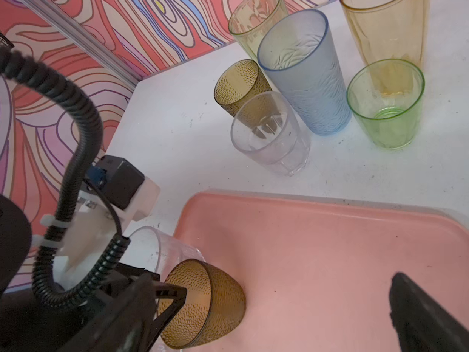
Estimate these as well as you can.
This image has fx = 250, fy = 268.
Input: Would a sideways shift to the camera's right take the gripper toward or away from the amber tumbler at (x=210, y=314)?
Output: Away from
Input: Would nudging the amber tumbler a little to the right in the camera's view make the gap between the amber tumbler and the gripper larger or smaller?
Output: Smaller
